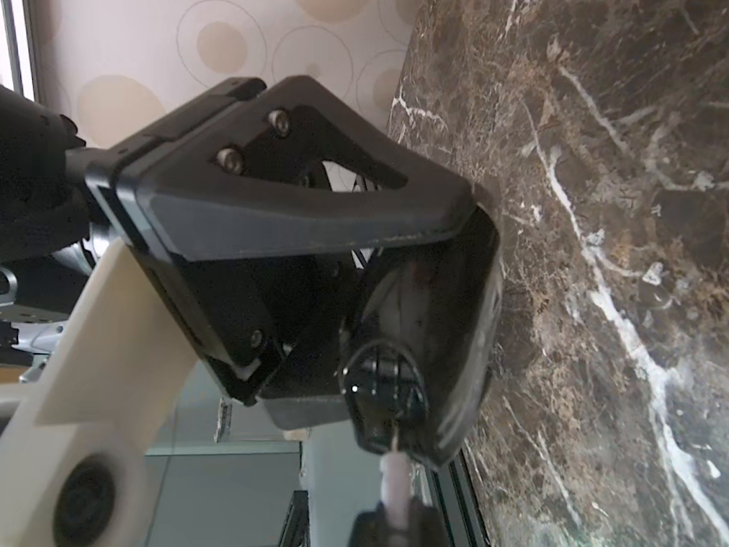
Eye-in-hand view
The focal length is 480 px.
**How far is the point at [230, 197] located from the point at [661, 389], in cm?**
About 17.7 centimeters

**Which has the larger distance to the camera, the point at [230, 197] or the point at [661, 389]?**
The point at [661, 389]

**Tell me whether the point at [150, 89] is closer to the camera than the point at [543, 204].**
No

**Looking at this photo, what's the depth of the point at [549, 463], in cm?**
About 24.9 centimeters

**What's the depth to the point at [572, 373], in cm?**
About 23.8 centimeters

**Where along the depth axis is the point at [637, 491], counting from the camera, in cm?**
About 19.5 centimeters

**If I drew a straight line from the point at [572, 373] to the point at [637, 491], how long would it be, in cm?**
About 5.8 centimeters

